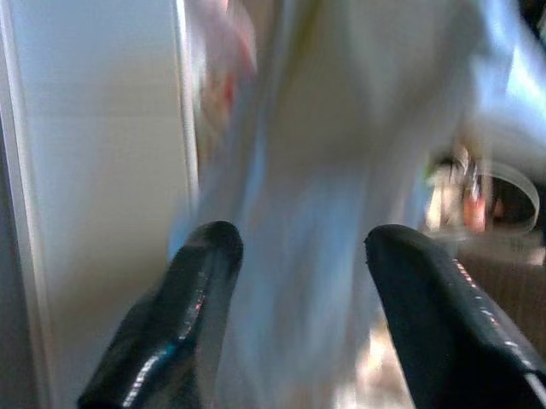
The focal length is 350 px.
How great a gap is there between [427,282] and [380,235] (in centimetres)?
2.7

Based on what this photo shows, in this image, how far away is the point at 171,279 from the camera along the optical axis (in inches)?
2.68

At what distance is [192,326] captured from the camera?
6.0cm

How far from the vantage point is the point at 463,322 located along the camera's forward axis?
59 mm

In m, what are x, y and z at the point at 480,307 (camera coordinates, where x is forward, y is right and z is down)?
(0.061, 0.036, 0.018)

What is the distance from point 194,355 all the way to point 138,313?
0.041ft

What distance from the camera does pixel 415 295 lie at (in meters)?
0.073

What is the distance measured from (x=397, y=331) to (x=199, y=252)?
0.166ft

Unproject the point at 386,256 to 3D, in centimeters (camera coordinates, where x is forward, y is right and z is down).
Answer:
(9.0, 2.9, 1.4)

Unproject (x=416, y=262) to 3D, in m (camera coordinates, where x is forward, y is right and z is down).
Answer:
(0.075, 0.030, 0.013)

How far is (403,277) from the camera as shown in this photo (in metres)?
0.079

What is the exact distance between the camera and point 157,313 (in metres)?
0.061

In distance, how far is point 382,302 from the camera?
0.310 feet

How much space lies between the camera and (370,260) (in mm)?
103

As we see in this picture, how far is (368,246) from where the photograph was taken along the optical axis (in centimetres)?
10.5
